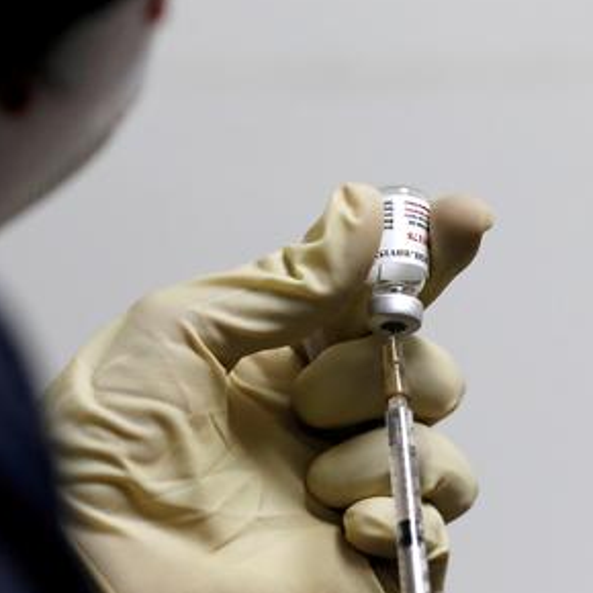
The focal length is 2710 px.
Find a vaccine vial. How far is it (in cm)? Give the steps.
Position in the image: (399, 262)
Edges: (391, 334), (409, 189)
Size in the image = sqrt((409 - 391)^2 + (334 - 189)^2) = 146 px
True size: about 3.8 cm
Distance = focal length * true size / size in the image = 2710 * 3.8 / 146 = 70.5 cm
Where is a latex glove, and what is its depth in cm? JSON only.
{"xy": [258, 450], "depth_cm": 74.3}
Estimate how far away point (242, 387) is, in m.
0.749
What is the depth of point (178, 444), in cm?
72.4
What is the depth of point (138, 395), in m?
0.722
